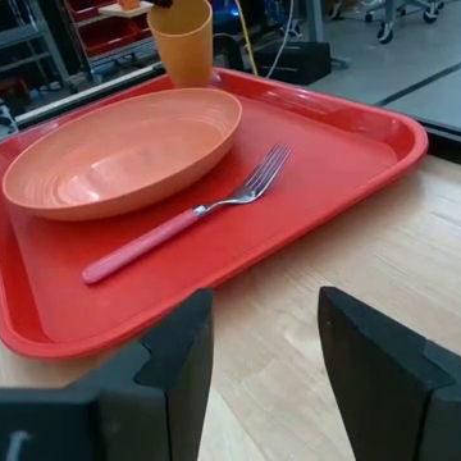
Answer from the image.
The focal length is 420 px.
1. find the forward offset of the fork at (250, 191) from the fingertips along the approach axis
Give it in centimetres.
The fork at (250, 191) is 24.0 centimetres ahead.
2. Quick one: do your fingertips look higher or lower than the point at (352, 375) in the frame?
In the frame, the fingertips appear higher than the point at (352, 375).
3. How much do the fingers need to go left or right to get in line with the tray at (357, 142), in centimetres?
Just about 11.0 centimetres right.
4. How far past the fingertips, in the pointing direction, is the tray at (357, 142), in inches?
About 11.2 inches.
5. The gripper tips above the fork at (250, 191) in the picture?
No.
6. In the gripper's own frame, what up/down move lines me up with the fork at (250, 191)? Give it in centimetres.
You'd move 3.3 centimetres down.
